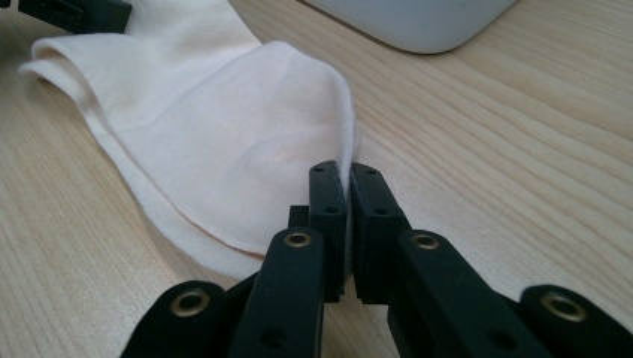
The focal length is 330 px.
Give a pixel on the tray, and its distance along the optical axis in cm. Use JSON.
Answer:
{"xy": [417, 23], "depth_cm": 14.1}

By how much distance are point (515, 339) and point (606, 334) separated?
17mm

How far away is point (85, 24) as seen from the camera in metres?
0.150

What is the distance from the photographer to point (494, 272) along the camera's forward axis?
0.102 metres

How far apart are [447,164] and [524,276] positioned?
4.6 centimetres

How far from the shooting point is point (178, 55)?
156mm

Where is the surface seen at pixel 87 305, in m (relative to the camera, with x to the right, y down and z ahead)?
(-0.074, 0.041, 0.104)

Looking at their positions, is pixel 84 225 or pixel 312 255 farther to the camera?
pixel 84 225

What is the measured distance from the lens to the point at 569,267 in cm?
10.2

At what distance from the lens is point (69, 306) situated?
10.4cm

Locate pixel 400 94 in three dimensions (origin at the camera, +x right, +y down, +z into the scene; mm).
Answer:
(38, -38, 145)

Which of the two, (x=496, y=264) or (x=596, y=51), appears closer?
(x=496, y=264)

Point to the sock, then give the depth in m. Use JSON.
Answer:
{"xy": [224, 140], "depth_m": 0.120}

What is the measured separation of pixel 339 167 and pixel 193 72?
94 millimetres

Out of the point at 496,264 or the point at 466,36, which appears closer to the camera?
the point at 496,264

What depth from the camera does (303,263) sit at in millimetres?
63

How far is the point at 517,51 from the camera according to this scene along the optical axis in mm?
157

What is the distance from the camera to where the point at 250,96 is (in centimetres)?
12.9

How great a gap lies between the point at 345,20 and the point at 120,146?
0.123 m
